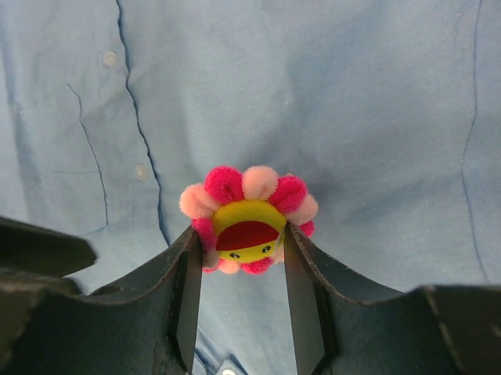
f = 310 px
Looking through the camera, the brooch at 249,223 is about thirteen centimetres away.
